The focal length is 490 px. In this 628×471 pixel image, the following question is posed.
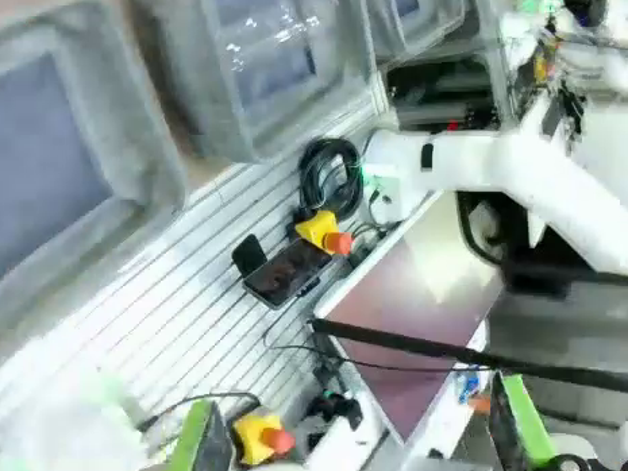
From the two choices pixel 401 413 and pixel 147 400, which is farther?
pixel 401 413

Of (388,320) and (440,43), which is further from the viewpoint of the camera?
(440,43)

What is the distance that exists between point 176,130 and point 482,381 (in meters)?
1.178

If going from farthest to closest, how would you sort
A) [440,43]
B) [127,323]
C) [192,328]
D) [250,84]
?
[440,43], [192,328], [127,323], [250,84]

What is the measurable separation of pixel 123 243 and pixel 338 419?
0.626 meters

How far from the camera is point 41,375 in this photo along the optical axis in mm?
516

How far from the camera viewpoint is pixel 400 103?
224.7 cm

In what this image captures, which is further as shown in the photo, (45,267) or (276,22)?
(276,22)

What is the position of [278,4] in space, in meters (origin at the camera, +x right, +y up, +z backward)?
(-0.048, 0.301, -0.591)

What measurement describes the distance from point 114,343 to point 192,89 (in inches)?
13.97

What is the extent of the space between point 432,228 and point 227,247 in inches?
23.26

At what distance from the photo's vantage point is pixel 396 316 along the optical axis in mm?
1037

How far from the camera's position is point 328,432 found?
2.820ft

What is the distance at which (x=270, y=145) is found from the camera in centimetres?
50.9

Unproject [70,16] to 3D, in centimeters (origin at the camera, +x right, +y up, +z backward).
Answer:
(-21.0, 19.0, -35.8)

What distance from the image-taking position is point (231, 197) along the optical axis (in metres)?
0.759

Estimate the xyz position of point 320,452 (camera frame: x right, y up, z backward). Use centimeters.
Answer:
(0.9, -39.9, -84.1)

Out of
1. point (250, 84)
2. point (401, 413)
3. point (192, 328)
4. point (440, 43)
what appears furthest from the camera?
point (440, 43)

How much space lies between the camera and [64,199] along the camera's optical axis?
0.408 m

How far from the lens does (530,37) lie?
1.754m

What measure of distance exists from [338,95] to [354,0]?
13.4cm

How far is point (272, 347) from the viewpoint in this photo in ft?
2.818

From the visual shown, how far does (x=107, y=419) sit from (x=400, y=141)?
2.431 feet
